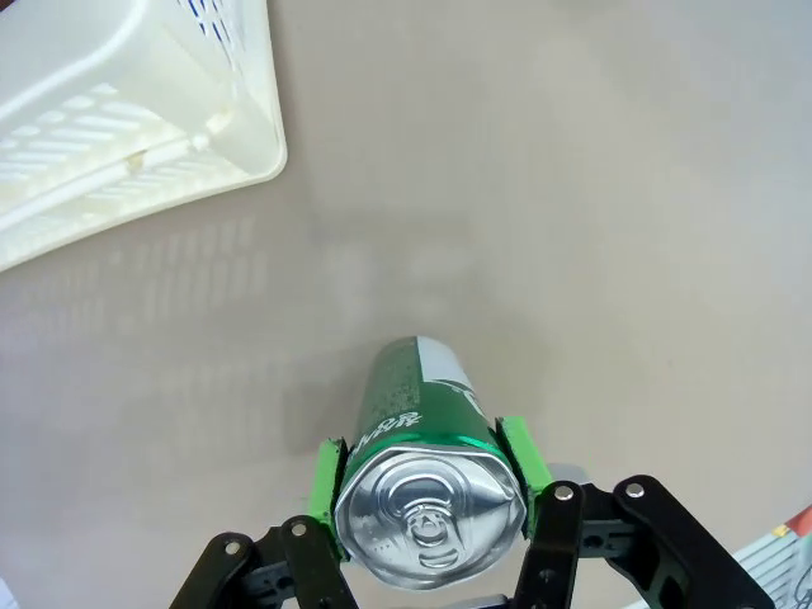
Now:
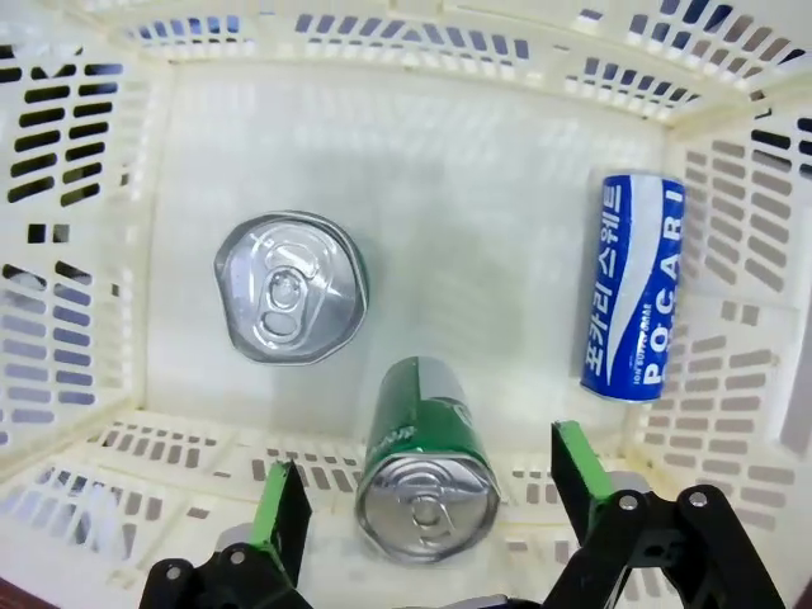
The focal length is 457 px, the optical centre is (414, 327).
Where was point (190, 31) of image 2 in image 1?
out of view
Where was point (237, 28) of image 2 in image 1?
out of view
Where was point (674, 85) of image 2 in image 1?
out of view
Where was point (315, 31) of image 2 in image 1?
out of view
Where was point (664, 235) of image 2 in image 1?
out of view
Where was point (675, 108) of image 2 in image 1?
out of view
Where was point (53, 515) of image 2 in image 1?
out of view
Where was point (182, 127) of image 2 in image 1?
out of view
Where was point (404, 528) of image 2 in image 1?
moved
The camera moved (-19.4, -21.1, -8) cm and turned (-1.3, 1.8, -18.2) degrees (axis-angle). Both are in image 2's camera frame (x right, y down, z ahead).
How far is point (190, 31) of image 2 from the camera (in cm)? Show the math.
In image 1: out of view, so can't triangulate
Estimated depth ≈ 19.3 cm
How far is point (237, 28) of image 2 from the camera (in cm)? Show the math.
In image 1: out of view, so can't triangulate
Estimated depth ≈ 19.5 cm
